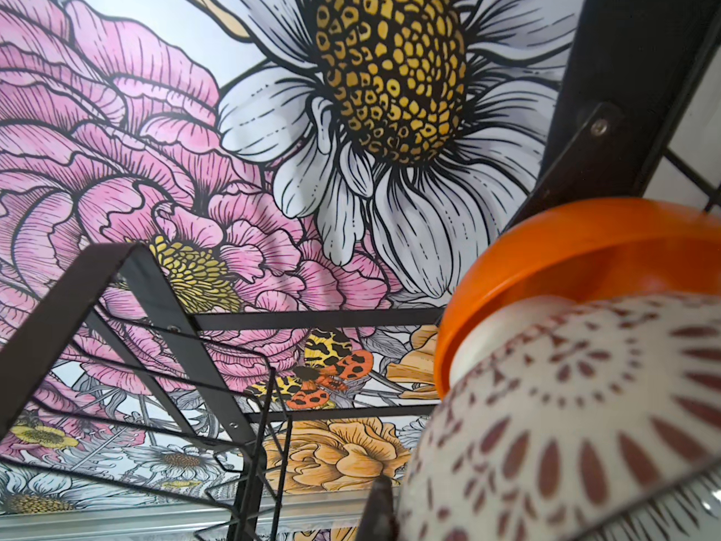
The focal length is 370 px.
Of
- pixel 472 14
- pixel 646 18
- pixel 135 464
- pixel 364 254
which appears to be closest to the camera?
pixel 646 18

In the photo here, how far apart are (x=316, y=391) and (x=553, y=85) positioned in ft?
1.16

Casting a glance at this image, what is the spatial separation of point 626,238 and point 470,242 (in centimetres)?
19.1

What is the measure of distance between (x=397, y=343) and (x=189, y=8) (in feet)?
0.91

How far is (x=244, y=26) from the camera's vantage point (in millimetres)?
194

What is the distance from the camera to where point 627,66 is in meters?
0.12

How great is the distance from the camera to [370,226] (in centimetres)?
27.0

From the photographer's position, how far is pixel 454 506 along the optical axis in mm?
59

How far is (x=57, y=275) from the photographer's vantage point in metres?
0.31

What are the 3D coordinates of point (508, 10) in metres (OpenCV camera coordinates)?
(0.074, -0.121, 0.181)

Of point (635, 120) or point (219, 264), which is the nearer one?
point (635, 120)

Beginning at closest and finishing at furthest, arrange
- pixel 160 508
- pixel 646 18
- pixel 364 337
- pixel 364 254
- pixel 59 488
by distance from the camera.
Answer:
pixel 646 18
pixel 364 254
pixel 364 337
pixel 59 488
pixel 160 508

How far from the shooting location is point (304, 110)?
0.22 m

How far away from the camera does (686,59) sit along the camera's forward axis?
0.376 ft

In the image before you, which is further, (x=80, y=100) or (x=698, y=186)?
(x=80, y=100)

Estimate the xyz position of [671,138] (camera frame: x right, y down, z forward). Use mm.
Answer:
(119, -47, 130)

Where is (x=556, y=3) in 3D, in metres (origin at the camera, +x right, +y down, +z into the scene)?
(0.097, -0.123, 0.178)

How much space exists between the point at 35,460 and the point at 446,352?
64.5cm

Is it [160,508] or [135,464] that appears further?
[160,508]

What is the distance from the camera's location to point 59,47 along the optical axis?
0.21 meters

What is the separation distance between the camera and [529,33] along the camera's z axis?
0.19 meters

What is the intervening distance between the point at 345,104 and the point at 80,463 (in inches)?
23.28

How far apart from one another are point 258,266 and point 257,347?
102 mm
